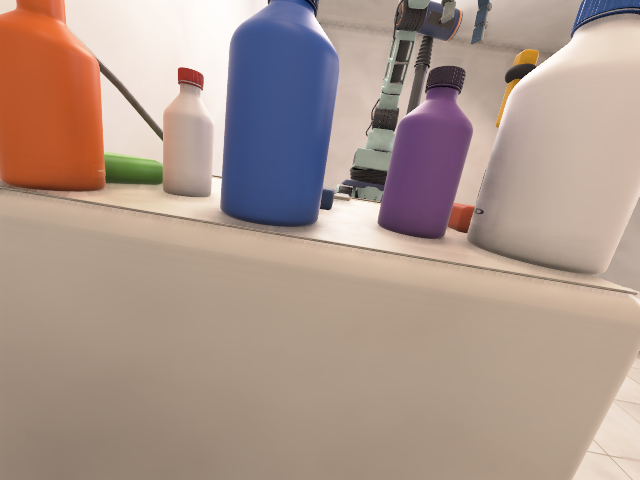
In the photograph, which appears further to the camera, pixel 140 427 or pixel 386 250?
pixel 140 427

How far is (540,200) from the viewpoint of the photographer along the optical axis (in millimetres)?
280

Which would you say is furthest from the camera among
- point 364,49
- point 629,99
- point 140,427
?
point 364,49

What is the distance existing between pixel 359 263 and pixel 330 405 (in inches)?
6.36

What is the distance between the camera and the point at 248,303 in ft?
0.839

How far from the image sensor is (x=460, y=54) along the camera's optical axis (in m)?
3.070

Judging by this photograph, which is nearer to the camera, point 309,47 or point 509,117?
point 309,47

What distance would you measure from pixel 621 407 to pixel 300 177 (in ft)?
6.924

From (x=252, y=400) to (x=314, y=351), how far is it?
0.313 ft

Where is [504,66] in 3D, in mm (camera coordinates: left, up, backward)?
(-2206, 2074, -3064)

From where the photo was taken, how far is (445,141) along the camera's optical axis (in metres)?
0.318

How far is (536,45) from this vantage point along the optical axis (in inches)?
114.28

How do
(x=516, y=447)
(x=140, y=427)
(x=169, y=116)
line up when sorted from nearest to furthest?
(x=516, y=447) < (x=140, y=427) < (x=169, y=116)

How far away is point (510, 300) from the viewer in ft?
0.776

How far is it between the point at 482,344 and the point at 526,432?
116mm

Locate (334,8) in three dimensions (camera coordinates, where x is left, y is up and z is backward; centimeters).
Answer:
(-15.9, 254.0, -281.1)

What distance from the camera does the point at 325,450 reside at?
291 millimetres

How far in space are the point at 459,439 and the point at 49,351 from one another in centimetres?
46.2

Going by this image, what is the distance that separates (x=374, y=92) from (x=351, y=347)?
142.85 inches

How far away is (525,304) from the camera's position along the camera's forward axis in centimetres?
23.6

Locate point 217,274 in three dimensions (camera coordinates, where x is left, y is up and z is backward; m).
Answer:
(0.100, -0.034, -0.251)

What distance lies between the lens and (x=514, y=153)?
0.301 metres

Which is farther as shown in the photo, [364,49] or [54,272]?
[364,49]
